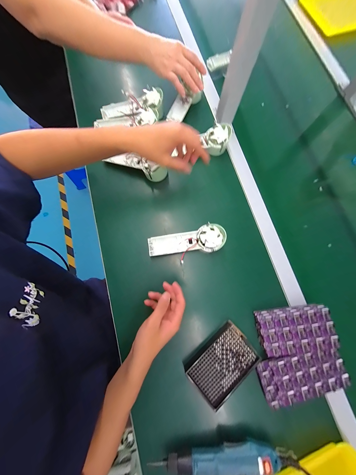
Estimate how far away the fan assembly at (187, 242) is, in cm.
36.4
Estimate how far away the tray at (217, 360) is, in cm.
33.4
